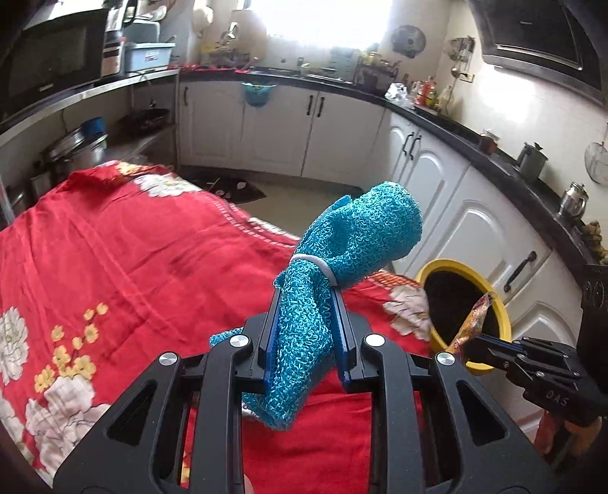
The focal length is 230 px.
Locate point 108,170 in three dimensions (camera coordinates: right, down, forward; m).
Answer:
(-0.388, -0.142, 0.326)

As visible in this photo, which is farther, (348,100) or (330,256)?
(348,100)

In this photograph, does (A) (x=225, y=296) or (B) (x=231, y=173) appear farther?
(B) (x=231, y=173)

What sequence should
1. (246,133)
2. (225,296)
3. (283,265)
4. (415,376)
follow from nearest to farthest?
(415,376) → (225,296) → (283,265) → (246,133)

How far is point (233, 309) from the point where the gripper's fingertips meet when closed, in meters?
0.132

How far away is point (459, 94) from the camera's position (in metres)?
1.145

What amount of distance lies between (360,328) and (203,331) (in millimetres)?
180

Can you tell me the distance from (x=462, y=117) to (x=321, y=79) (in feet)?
3.252

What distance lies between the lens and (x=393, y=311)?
10.66 inches

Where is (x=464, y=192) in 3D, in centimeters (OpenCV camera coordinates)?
(50.3, -15.4, 59.5)

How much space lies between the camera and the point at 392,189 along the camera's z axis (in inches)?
5.11

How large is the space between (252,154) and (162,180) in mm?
1082

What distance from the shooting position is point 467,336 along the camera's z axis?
0.458 ft

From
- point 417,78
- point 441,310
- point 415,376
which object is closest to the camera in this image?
point 415,376

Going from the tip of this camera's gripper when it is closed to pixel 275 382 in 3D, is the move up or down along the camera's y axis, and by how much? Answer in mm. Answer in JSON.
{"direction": "down", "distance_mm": 20}

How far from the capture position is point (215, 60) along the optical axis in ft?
4.059

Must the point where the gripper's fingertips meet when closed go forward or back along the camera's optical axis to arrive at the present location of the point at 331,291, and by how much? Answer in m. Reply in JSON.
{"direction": "back", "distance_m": 0.021}

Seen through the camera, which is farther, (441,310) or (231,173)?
(231,173)

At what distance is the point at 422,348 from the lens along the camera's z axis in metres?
0.241

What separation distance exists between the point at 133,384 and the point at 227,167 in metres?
1.558

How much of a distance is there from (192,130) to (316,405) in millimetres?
1541

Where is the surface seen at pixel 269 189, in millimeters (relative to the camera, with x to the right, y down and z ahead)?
(-228, -351, 1512)

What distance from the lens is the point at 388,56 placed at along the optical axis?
131.3cm

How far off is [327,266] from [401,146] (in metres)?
1.129

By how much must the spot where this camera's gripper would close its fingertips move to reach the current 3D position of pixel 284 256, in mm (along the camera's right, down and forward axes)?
(-25, -16, 178)

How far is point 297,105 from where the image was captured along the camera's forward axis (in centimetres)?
118.1

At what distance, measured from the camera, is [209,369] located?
6.2 centimetres
